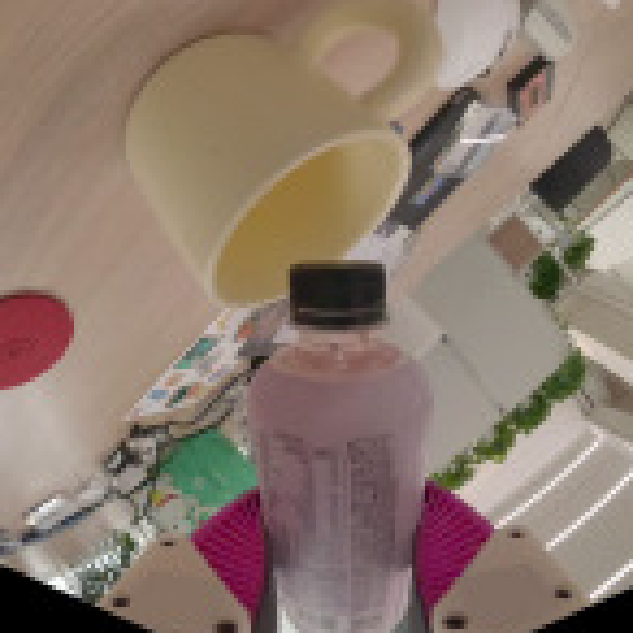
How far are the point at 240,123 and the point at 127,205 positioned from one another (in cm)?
10.7

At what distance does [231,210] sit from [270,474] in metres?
0.077

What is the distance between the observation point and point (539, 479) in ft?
17.049

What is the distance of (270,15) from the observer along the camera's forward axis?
13.1cm

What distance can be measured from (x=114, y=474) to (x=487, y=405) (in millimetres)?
2890

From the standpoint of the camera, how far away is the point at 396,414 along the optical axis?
9.1 centimetres

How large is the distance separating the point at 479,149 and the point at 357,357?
0.347 meters

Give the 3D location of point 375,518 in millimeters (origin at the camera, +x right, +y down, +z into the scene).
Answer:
(16, 56, 94)

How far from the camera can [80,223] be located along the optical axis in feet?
0.540

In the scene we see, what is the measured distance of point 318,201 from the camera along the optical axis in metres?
0.179

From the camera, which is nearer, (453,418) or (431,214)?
(431,214)

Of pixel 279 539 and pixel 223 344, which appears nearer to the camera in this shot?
pixel 279 539

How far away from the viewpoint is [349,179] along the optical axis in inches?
6.71

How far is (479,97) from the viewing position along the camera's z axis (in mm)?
285

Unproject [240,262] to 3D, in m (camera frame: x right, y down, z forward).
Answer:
(-0.033, -0.024, 0.163)

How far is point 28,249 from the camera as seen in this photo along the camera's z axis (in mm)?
147

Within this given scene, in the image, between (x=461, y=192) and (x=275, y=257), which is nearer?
(x=275, y=257)

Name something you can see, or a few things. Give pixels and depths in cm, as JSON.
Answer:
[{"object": "cream cup", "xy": [257, 153], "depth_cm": 10.5}, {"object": "cap", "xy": [336, 283], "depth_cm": 9.5}]
